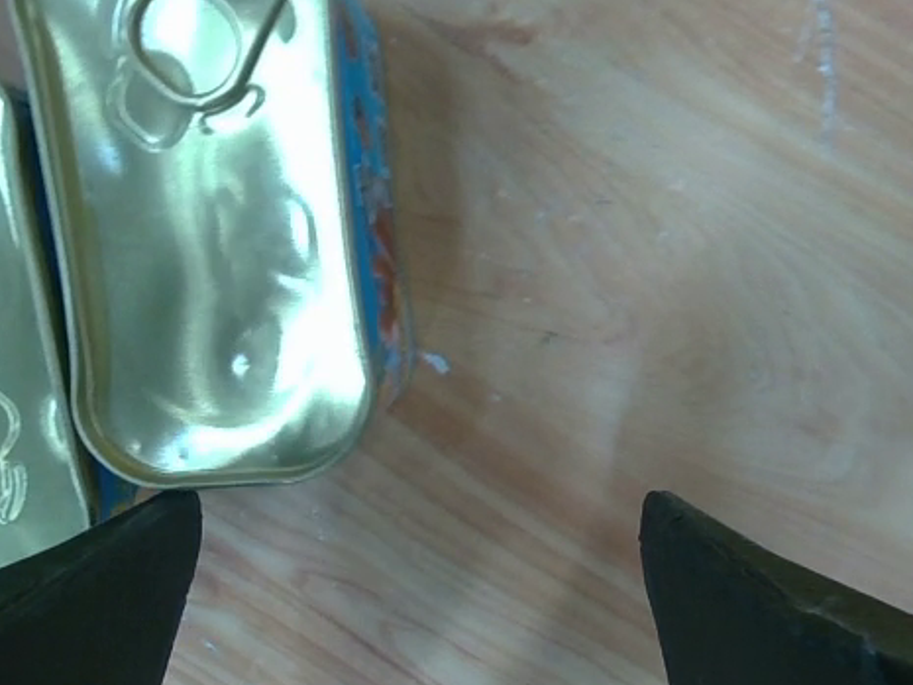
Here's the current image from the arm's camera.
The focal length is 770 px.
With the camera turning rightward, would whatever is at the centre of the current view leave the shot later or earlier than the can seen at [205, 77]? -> later
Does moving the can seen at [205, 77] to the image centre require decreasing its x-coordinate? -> no
